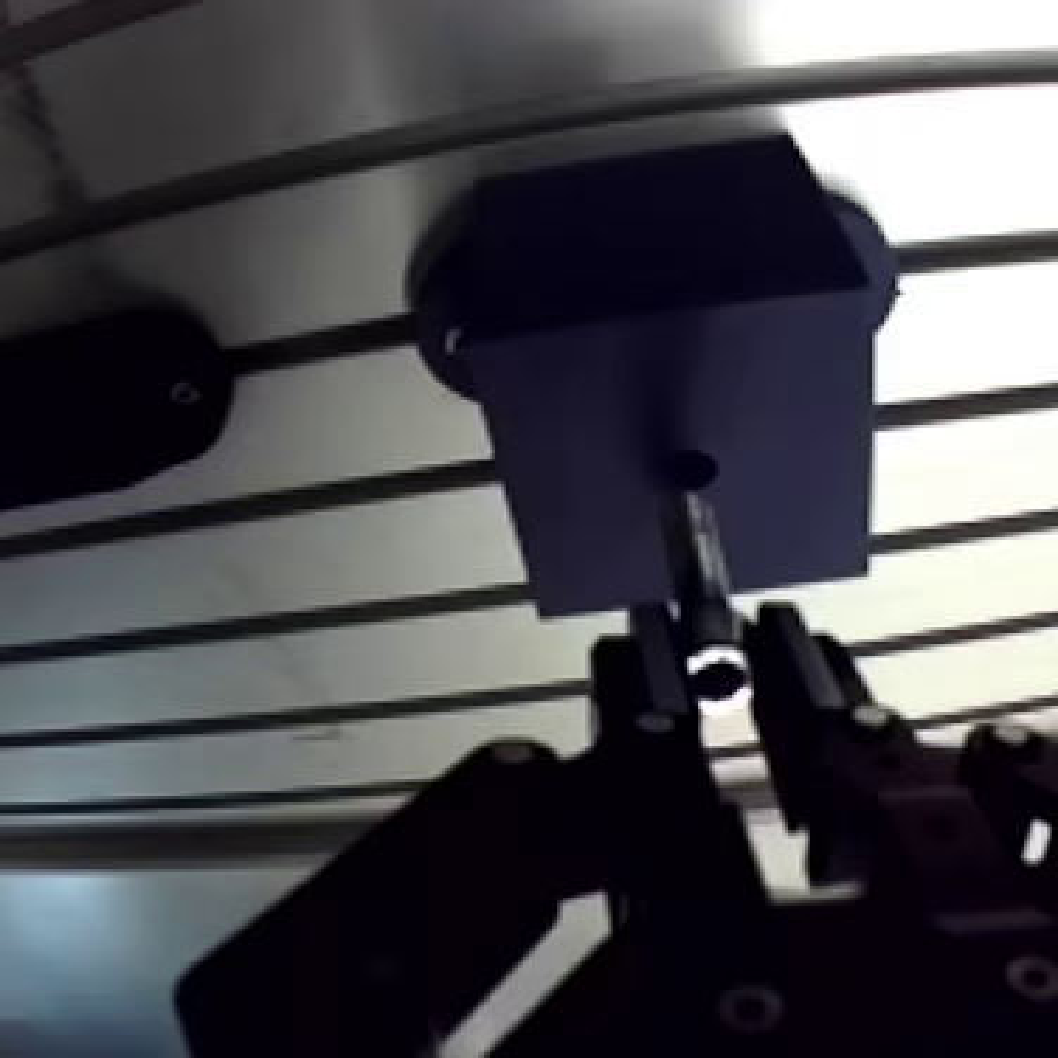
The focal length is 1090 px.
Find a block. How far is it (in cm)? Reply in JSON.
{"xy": [673, 339], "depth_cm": 19.0}
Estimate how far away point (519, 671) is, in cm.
36.3
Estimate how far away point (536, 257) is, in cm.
20.8
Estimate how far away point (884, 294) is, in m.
0.246
